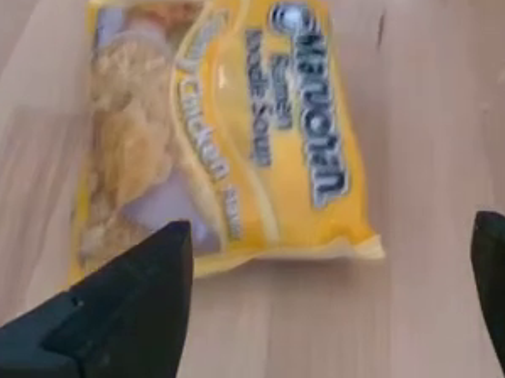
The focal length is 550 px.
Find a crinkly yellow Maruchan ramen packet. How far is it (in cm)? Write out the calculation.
Pixel: (227, 151)
Endpoints: (93, 133), (351, 126)
Span in pixels = sqrt((351 - 93)^2 + (133 - 126)^2) = 258 px
True span ≈ 10.0 cm
Depth = focal length * true span / span in pixels = 550 * 10.0 / 258 = 21.3 cm
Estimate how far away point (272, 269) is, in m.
0.217
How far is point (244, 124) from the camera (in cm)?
20.7
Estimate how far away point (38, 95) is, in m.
0.253
